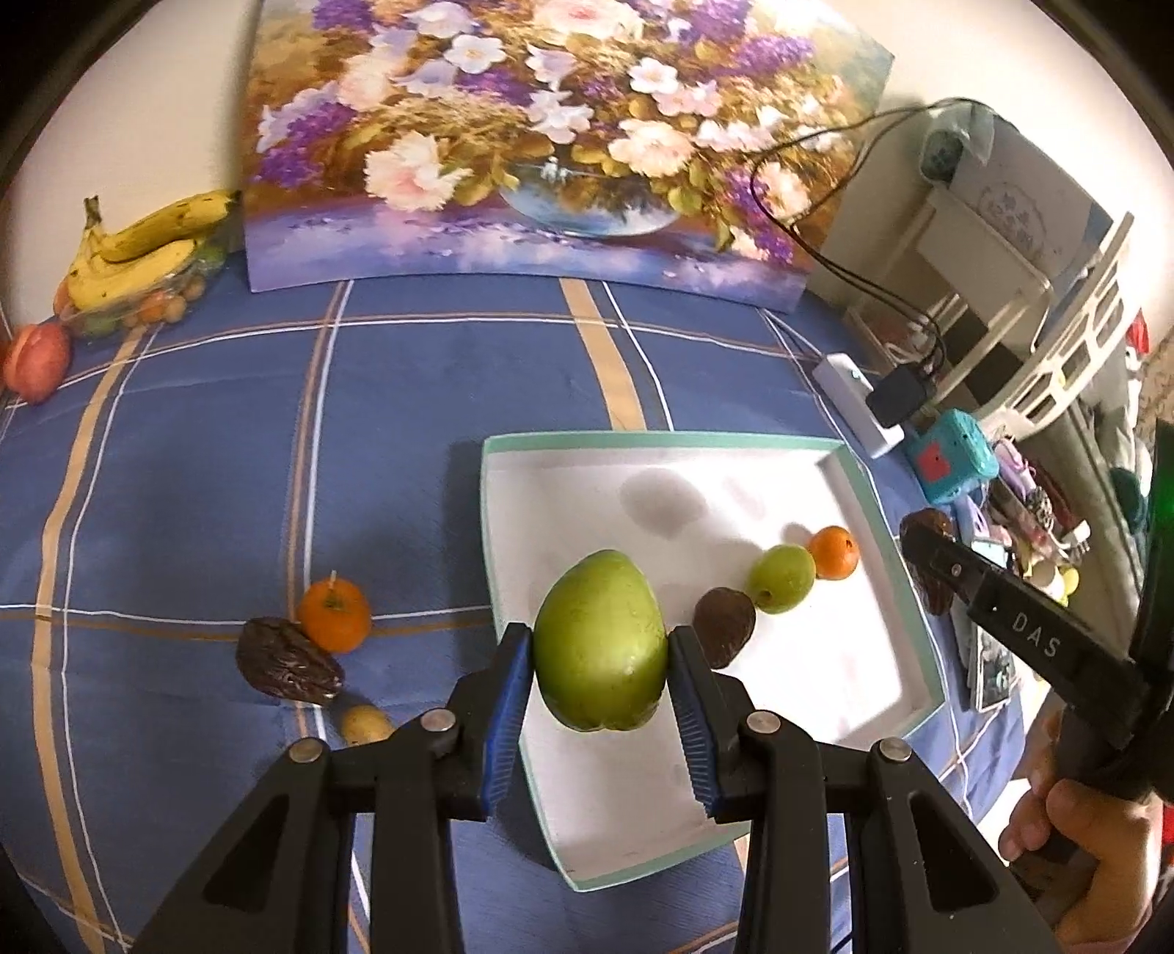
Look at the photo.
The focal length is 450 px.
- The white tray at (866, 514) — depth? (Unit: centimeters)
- 31.7 cm from the camera.
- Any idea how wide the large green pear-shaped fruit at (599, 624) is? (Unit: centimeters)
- It's about 3.3 cm across.
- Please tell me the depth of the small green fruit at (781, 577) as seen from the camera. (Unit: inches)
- It's 9.4 in away.
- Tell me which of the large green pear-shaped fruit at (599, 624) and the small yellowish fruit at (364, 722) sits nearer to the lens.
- That would be the large green pear-shaped fruit.
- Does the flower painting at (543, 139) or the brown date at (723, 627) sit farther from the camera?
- The flower painting is farther.
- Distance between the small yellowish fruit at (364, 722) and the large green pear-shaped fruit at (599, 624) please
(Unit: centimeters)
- Roughly 13.1 cm in a straight line.
